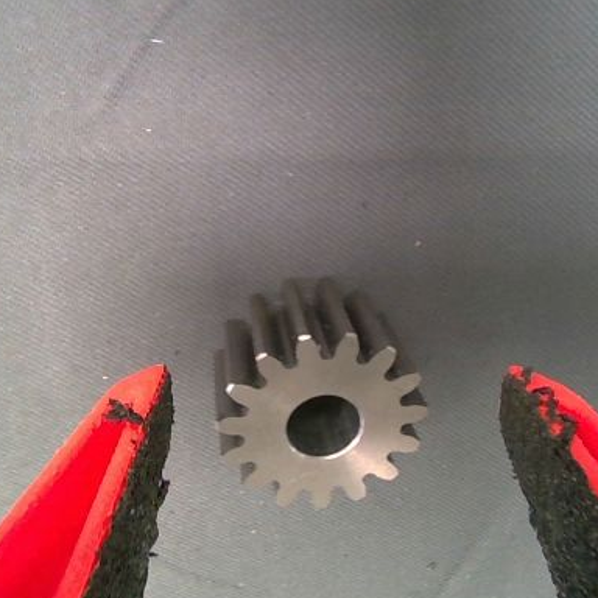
The smaller gear at pixel (320,399) width (centimeters)? Number only. 4.2
